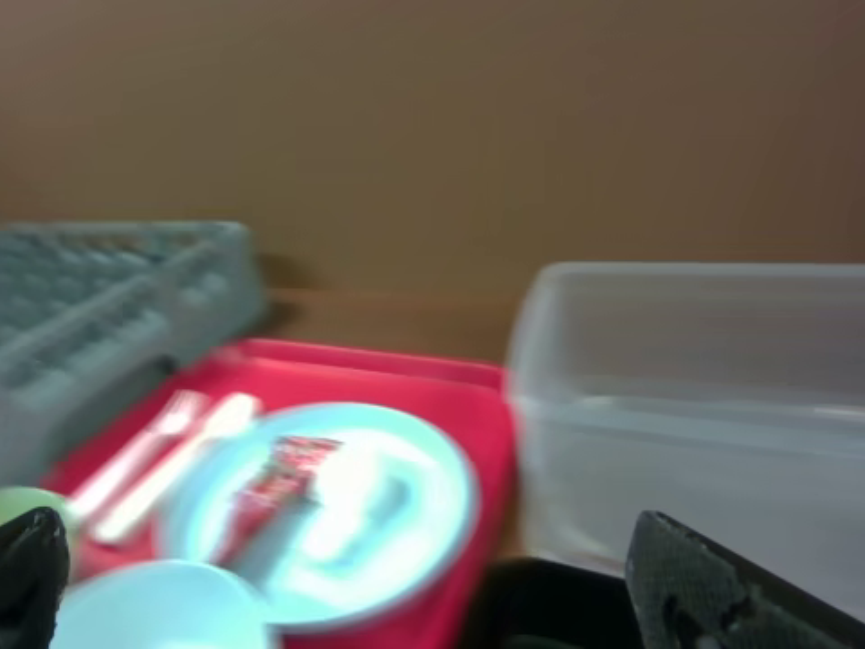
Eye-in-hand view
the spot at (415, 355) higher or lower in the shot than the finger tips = higher
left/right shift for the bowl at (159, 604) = left: 92 mm
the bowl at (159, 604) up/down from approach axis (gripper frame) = down: 171 mm
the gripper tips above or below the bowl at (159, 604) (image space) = above
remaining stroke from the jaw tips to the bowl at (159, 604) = 128 mm
